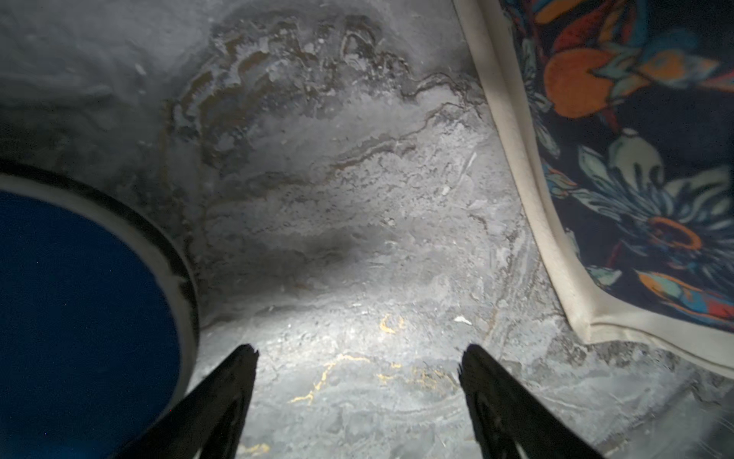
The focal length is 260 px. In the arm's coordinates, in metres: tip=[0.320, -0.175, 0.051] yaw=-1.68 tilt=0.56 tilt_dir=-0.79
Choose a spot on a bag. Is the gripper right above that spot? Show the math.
Bag: pixel (635, 159)
Spot straight below the gripper: (333, 320)
Offset right in the picture ≈ 0.094 m
Offset up in the picture ≈ 0.071 m
Picture right, in the arm's axes = (cos(yaw), sin(yaw)) = (cos(-1.68), sin(-1.68)) = (-0.109, -0.994)
Picture up, in the arm's axes = (-sin(yaw), cos(yaw)) = (0.994, -0.109)
Move = offset right × picture right + offset up × picture up = 0.094 × (-0.109, -0.994) + 0.071 × (0.994, -0.109) = (0.060, -0.101) m
Goal = tip + move = (0.320, -0.175) + (0.060, -0.101) = (0.380, -0.276) m
Length of the move = √(0.060² + (-0.101)²) = 0.117 m
Lined up (within 0.02 m)? 0.117 ≥ 0.02, so no
